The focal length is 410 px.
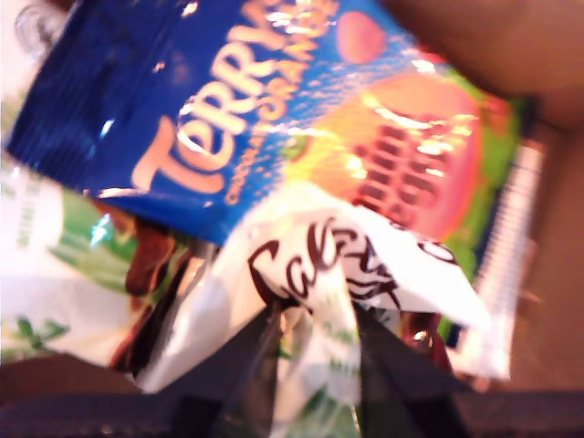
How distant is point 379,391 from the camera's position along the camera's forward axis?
0.09 metres

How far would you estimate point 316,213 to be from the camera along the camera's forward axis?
0.12 metres

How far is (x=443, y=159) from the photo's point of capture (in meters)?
0.14

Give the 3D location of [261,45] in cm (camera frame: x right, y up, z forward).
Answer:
(-1.2, 5.8, 13.5)

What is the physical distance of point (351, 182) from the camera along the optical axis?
0.14 metres

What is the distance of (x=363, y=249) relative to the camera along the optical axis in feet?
0.36

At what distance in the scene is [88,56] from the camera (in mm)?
116

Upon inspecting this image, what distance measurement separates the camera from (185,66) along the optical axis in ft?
0.43

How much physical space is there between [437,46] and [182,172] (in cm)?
10.2

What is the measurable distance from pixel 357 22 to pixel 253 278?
0.308ft

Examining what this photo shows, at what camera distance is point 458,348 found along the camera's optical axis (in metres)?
0.16

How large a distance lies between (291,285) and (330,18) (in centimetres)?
9.2

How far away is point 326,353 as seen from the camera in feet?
0.34

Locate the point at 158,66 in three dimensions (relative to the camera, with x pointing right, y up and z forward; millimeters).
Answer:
(-43, 48, 127)

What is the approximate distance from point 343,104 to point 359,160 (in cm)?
2.0

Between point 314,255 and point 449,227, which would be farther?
point 449,227

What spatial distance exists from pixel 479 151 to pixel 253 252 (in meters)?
0.09

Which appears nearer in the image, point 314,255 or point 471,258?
point 314,255

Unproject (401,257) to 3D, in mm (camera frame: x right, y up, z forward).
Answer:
(28, -9, 111)

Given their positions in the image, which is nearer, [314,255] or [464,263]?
[314,255]
